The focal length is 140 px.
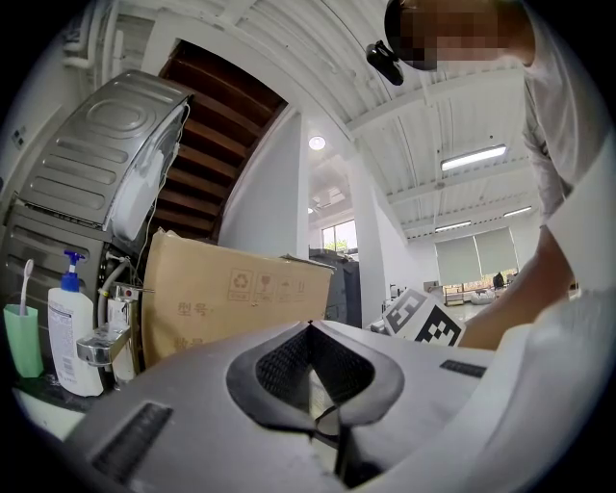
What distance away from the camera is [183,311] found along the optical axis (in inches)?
8.43

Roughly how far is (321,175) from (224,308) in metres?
2.713

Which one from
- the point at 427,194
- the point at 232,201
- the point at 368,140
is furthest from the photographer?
the point at 427,194

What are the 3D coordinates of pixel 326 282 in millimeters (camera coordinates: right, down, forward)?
(70, 140, 538)

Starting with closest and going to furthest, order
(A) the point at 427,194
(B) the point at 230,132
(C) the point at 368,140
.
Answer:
1. (B) the point at 230,132
2. (C) the point at 368,140
3. (A) the point at 427,194

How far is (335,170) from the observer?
2.400m

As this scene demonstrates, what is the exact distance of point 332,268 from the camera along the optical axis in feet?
1.862

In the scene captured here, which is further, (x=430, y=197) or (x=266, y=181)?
(x=430, y=197)

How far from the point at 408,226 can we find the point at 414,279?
212.5 cm

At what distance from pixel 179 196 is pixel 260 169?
116.8 centimetres

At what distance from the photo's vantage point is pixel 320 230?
341.6cm

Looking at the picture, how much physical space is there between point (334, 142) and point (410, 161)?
1488 mm

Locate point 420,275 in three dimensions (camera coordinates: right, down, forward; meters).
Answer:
(4.177, 1.127, 4.591)

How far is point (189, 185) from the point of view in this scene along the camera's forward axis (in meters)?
1.432

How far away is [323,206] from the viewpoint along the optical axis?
10.160 feet

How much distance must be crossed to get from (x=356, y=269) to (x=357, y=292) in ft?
0.882

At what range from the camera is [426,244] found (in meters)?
4.649

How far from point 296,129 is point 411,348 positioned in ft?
5.438

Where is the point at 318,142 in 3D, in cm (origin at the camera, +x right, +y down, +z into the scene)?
(14.0, -146.0, 180.7)

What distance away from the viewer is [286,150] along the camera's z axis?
121.6 cm

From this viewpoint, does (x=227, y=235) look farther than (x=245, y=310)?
Yes

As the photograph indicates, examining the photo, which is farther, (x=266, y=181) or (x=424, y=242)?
(x=424, y=242)

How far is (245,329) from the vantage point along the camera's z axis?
293 mm
